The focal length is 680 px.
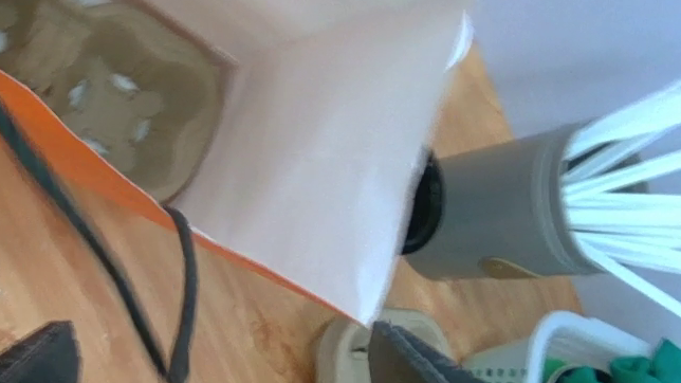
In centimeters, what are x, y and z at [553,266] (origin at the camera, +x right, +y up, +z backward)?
(14.4, -5.3, -49.8)

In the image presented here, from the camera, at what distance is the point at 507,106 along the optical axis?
0.694 meters

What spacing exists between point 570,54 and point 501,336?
25.5cm

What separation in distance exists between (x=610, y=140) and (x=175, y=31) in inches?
12.17

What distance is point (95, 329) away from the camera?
0.414 meters

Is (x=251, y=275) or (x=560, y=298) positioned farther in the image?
(x=560, y=298)

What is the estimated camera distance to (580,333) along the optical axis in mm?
553

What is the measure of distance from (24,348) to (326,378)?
0.362 meters

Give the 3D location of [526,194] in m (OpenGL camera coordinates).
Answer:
(0.123, -0.003, -0.490)

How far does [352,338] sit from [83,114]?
243 mm

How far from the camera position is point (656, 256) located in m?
0.497

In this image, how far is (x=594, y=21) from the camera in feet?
1.999

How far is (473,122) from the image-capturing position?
2.196 feet

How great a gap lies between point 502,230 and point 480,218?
0.020m

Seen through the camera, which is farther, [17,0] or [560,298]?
[560,298]

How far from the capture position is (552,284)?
712 millimetres

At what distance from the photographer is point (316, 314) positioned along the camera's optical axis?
0.527 metres

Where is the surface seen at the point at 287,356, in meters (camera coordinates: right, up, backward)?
(-0.040, -0.123, -0.503)

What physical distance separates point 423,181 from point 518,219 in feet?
0.227

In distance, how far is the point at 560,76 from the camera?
2.123 ft

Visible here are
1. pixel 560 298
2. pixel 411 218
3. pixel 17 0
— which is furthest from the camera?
pixel 560 298

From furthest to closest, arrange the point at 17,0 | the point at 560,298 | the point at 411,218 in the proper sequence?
the point at 560,298 > the point at 411,218 > the point at 17,0
